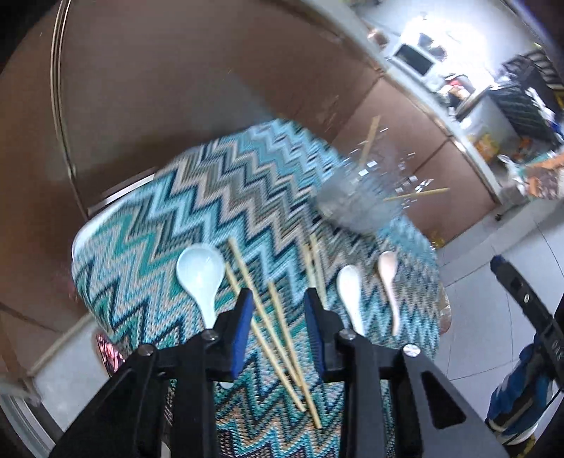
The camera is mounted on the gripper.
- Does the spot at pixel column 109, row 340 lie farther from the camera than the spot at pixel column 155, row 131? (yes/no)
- no
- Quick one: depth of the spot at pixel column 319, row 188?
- roughly 38.6 cm
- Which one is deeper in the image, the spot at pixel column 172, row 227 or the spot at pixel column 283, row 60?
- the spot at pixel column 283, row 60
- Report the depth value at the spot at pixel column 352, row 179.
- roughly 31.2 cm
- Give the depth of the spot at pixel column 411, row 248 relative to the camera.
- roughly 48.0 cm
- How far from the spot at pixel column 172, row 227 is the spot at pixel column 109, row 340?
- roughly 15.6 cm
